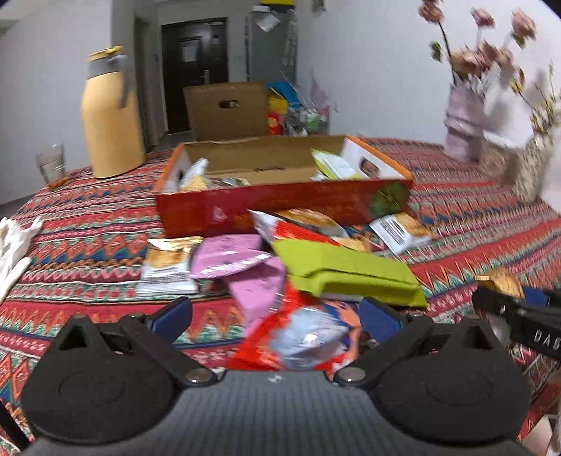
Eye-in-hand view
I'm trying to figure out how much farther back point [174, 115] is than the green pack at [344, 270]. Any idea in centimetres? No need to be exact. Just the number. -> 401
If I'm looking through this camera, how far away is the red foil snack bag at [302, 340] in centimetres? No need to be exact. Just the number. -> 15
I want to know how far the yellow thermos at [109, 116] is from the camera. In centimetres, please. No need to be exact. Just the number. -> 45
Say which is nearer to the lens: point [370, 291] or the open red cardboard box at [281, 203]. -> point [370, 291]
